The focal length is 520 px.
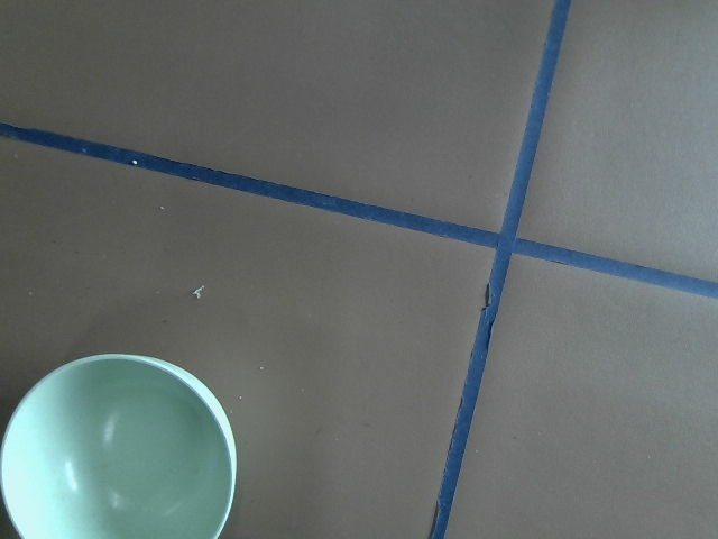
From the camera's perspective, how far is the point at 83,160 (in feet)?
1.135

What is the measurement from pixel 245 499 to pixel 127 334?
0.448 feet

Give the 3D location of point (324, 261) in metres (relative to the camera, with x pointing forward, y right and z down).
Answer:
(0.344, -0.024, -0.005)

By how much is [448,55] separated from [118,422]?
321mm

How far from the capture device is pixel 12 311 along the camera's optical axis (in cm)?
34.9

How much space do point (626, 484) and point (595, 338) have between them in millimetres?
100

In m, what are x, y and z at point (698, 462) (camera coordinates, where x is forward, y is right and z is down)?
(0.343, 0.224, 0.129)

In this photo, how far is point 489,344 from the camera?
1.126ft

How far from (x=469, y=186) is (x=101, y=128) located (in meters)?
0.247

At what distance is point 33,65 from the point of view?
0.345 metres

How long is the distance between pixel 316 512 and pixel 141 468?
0.118m

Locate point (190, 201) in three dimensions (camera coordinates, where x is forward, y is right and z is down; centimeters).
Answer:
(34.5, -11.3, -4.4)

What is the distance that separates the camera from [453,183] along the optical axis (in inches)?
13.43

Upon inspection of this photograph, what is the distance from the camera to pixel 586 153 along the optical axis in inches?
13.34

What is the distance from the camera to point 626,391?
342mm

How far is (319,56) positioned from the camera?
34.1 centimetres

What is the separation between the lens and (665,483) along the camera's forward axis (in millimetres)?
343

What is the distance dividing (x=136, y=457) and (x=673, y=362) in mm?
358
